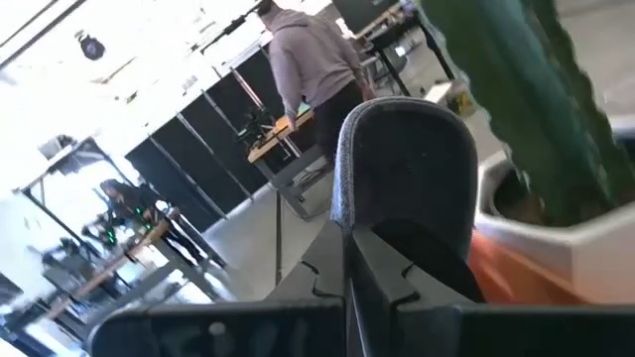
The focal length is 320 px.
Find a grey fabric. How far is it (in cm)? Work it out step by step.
Location: (407, 175)
Endpoints: (400, 218), (419, 99)
Size in pixels = √((419 - 400)² + (218 - 99)²) = 121 px
Real size ≈ 5.3 cm
Depth = focal length × real size / size in pixels = 320 × 5.3 / 121 = 14.0 cm
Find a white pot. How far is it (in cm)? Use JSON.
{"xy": [585, 251], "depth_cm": 19.5}
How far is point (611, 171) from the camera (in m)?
0.210
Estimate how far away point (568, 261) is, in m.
0.202
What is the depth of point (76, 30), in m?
3.333
